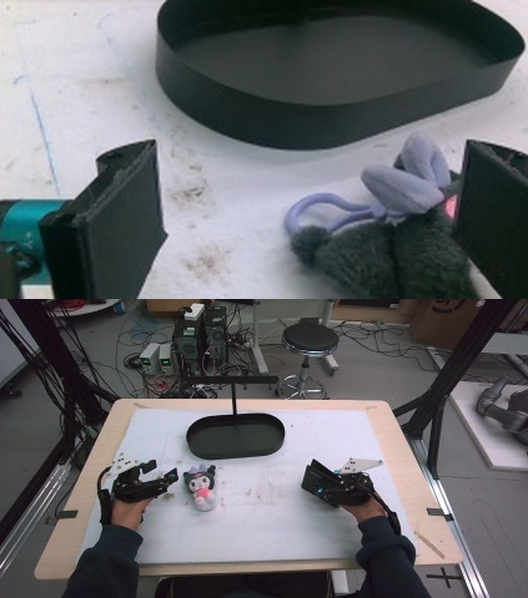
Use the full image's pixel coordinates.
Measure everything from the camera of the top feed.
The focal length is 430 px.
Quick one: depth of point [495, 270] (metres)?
0.093 metres
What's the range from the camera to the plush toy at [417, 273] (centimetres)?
14.1 centimetres
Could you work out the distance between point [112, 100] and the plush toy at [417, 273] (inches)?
7.1 inches
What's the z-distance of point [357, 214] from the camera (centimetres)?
18.2 centimetres
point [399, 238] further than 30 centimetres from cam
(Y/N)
N
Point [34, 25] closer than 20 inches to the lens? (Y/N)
Y
